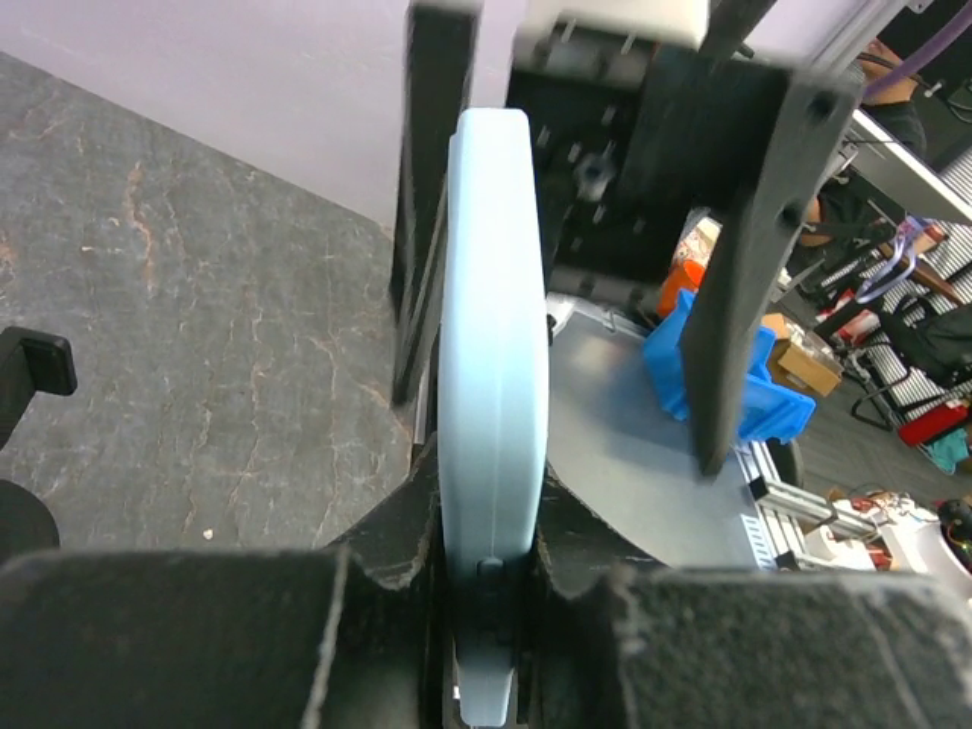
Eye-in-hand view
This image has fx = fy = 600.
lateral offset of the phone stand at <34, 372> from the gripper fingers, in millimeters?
Left: 201 millimeters
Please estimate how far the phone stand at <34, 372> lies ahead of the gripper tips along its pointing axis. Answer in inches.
3.3 inches
